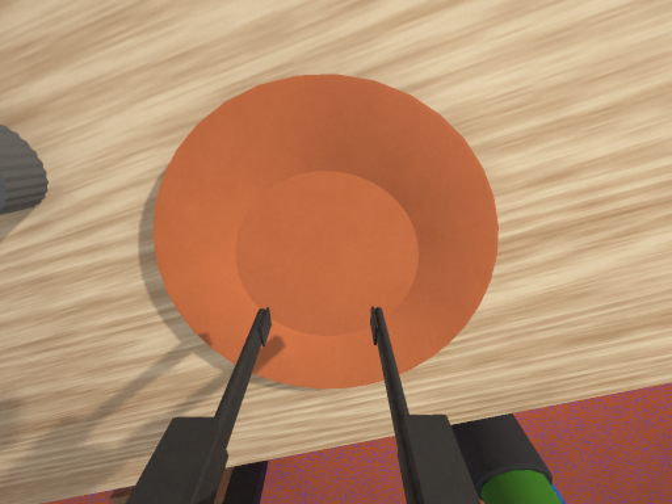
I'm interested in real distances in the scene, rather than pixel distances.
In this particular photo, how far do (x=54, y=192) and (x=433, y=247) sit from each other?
0.897ft

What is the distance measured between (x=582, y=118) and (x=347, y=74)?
0.15 metres

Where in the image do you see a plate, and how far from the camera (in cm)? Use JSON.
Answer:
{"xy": [326, 229], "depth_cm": 18.9}

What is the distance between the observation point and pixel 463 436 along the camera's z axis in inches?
13.43

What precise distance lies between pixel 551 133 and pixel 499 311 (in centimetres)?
14.1

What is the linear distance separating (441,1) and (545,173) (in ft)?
0.41

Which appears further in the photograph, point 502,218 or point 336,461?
point 336,461

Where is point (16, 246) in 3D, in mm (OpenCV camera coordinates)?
(-245, -5, 198)

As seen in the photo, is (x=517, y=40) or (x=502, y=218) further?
(x=502, y=218)

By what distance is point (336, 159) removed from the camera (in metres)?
0.17

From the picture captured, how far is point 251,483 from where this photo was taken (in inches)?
48.25

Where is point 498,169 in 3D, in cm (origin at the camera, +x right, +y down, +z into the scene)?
(11.1, -5.6, 17.7)

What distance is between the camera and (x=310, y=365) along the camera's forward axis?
234mm

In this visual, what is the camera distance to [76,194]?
183mm

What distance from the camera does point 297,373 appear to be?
235 mm

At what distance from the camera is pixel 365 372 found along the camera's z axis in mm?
235

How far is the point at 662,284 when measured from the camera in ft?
0.70
